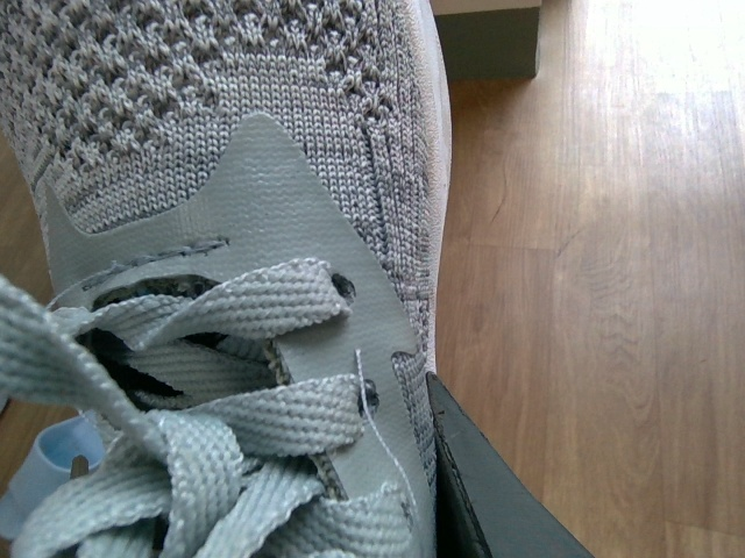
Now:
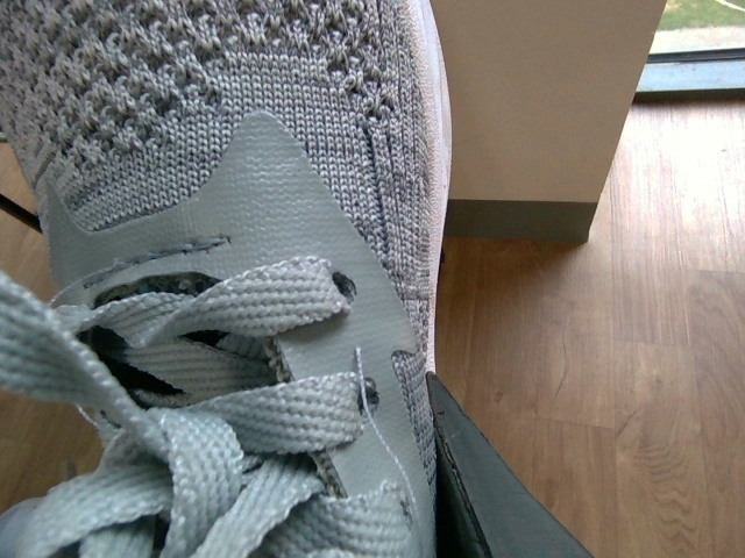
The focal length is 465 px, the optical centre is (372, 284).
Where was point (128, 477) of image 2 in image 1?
on the gripper
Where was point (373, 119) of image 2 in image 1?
moved
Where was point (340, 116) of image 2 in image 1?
moved
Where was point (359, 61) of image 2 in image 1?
moved
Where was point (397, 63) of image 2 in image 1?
moved
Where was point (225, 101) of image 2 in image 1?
moved
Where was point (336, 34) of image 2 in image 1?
moved
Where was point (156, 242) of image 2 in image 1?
moved
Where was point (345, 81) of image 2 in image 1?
moved
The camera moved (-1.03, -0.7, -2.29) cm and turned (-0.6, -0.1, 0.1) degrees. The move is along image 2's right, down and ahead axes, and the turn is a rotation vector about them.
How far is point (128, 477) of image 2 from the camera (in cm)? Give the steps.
In image 1: it moves with the camera, so can't triangulate
Depth ≈ 6.1 cm
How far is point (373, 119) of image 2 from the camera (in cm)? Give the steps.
In image 1: it moved, so can't triangulate
Depth ≈ 7.8 cm
